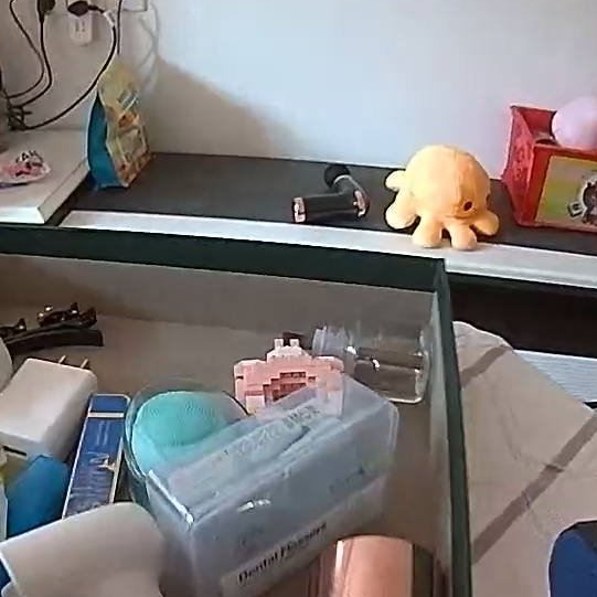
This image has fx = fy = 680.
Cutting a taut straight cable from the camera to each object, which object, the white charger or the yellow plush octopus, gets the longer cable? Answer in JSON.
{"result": "the yellow plush octopus"}

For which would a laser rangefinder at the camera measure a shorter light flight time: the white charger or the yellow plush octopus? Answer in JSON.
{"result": "the white charger"}

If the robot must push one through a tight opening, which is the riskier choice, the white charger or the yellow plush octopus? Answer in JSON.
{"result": "the yellow plush octopus"}

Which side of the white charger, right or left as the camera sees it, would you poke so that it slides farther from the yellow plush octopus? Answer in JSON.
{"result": "right"}

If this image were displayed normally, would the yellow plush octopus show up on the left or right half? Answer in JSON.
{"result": "right"}

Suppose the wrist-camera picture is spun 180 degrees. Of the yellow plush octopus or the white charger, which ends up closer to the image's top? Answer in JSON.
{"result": "the white charger"}

